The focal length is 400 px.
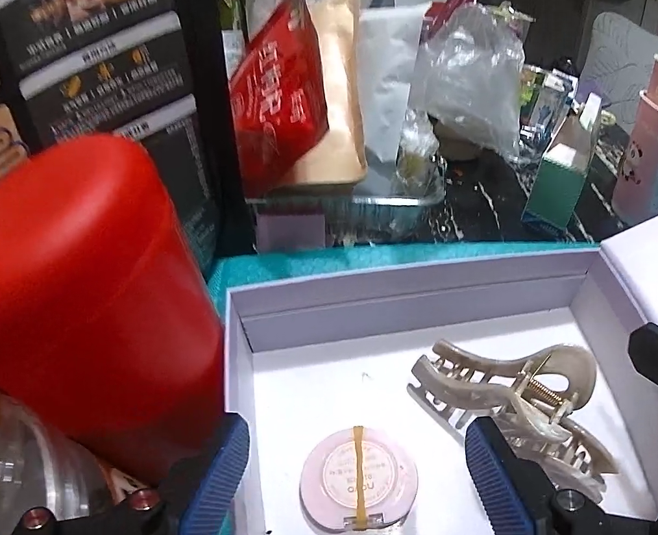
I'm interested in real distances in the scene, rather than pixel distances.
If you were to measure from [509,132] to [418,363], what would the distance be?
19.3 cm

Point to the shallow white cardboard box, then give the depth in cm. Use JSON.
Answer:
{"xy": [583, 292], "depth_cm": 22.5}

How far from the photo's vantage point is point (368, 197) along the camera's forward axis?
275 mm

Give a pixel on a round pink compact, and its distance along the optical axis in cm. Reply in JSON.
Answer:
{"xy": [359, 482], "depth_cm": 16.2}

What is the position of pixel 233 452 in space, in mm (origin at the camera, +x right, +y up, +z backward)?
(-27, -50, -99)

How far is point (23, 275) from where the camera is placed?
85mm

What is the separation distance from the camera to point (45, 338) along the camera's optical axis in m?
0.09

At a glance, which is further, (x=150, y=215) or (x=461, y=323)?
(x=461, y=323)

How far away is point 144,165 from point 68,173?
0.090ft

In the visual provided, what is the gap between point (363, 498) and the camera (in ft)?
0.52

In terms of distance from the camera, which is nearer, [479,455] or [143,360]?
[479,455]

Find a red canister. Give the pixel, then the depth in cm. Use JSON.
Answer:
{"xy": [83, 305], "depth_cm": 9.8}

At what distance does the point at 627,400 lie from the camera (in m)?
0.18

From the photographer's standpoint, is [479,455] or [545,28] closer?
[479,455]

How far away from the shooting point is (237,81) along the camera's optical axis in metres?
0.28

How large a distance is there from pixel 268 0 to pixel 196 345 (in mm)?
370

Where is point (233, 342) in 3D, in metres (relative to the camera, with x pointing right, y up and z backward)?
(-0.046, -0.035, -0.184)

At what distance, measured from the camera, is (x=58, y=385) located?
3.99 inches

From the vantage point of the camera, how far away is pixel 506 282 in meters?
0.21

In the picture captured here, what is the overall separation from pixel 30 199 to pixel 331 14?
0.803ft
